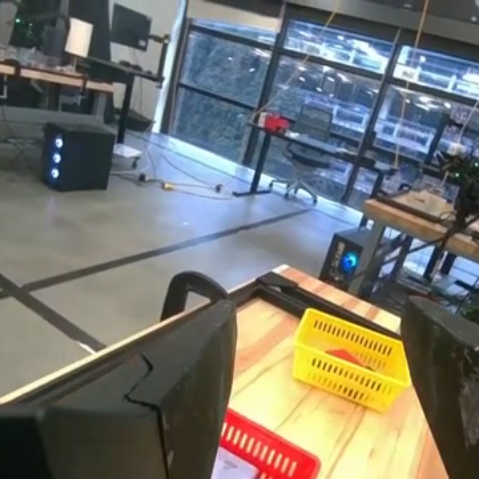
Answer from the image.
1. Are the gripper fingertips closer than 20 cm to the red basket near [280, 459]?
No
